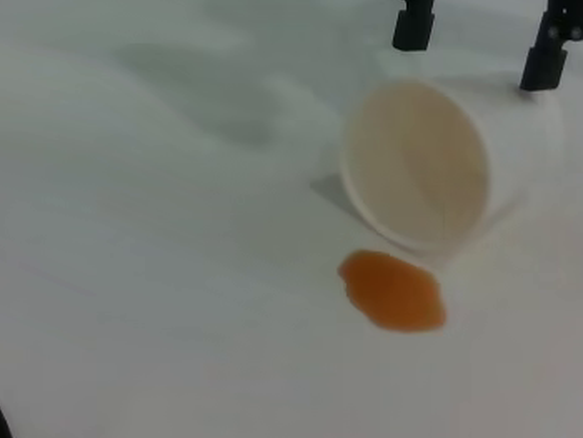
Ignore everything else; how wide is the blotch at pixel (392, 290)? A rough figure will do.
It measures about 4 centimetres.

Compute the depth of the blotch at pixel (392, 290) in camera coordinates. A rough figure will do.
It's roughly 39 centimetres from the lens.

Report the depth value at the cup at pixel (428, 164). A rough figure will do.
Depth: 42 centimetres.

